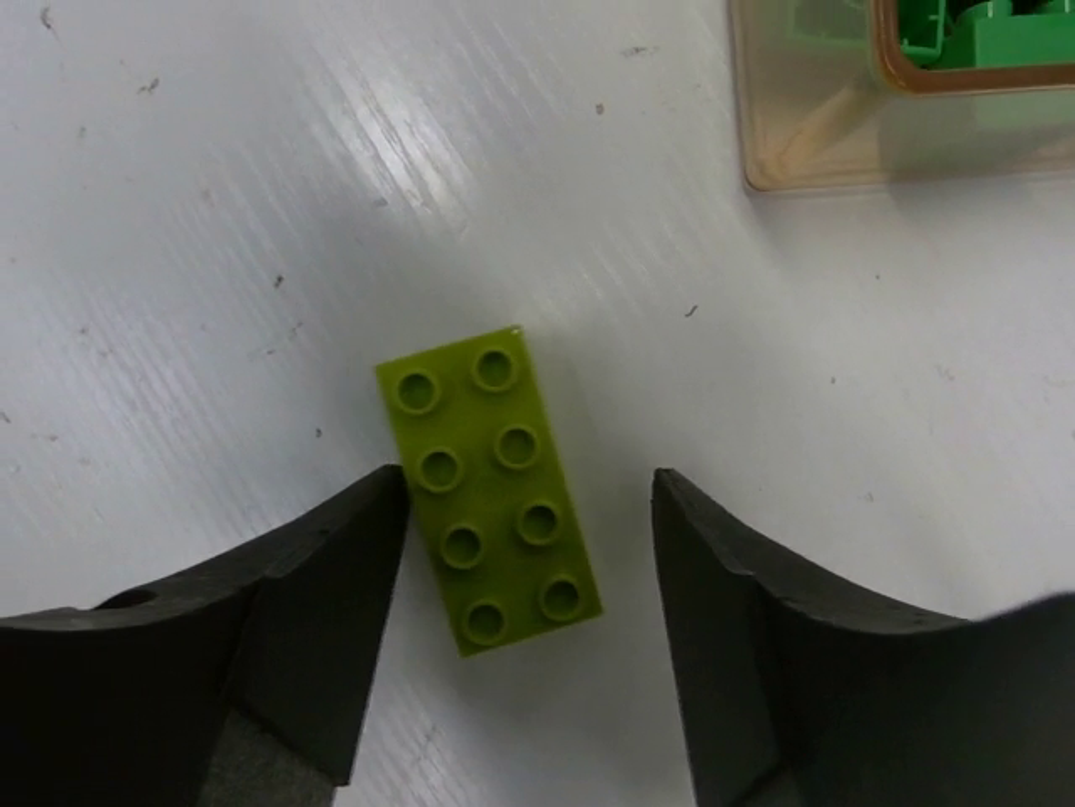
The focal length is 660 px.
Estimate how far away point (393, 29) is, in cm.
14.9
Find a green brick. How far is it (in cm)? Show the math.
Position in the image: (498, 525)
Endpoints: (446, 346), (530, 635)
Span in pixels = √((530 - 446)² + (635 - 346)²) = 301 px
Actual span ≈ 6.3 cm
Distance from the camera = focal length · actual span / span in pixels = 660 · 6.3 / 301 = 13.8 cm
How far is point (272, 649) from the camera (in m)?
0.079
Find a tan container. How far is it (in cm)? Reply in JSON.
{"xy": [833, 113], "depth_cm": 11.4}
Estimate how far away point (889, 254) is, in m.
0.158
